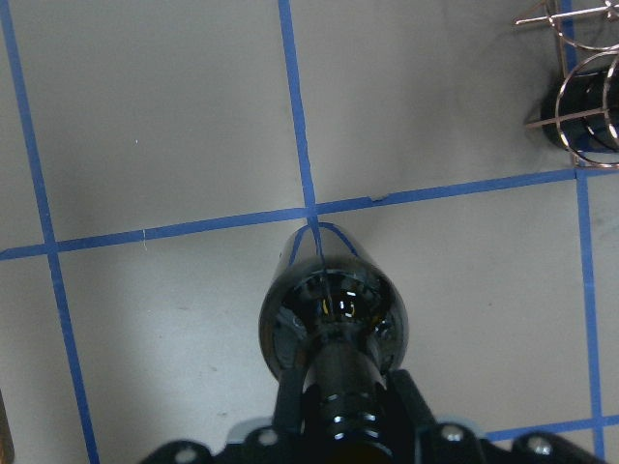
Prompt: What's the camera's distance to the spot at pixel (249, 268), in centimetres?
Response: 41.0 centimetres

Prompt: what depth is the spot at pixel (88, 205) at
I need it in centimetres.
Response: 40.5 centimetres

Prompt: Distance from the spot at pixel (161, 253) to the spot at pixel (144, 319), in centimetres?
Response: 6.5 centimetres

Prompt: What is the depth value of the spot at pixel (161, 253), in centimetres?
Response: 40.9 centimetres

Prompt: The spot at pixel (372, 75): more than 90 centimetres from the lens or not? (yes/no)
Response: No

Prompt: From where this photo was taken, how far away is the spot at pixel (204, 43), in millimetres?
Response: 389 millimetres

